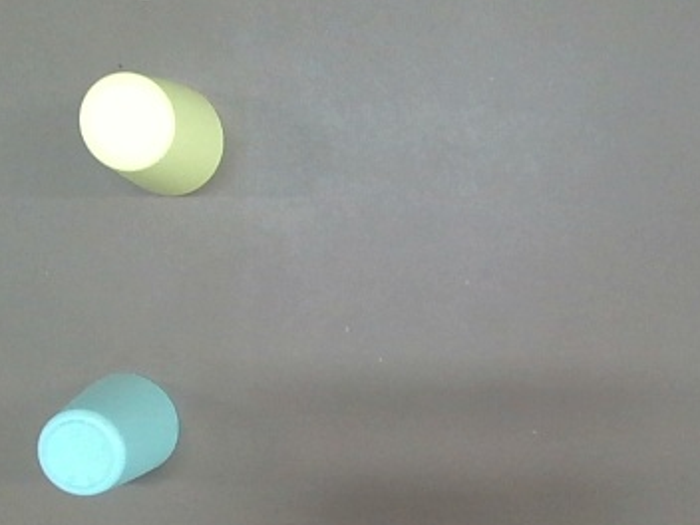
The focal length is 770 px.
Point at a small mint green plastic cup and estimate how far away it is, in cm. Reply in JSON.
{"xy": [116, 432], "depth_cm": 47.9}
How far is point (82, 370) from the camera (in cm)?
55.7
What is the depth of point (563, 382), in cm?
55.6
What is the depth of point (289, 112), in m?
0.528
